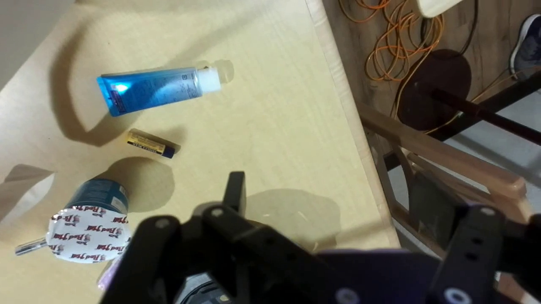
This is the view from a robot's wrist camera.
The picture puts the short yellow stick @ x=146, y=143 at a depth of 16.8 inches.
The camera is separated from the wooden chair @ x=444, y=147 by 26.3 inches.
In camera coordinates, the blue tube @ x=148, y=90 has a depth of 15.4 inches.
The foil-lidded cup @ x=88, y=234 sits 15.4 inches from the camera.
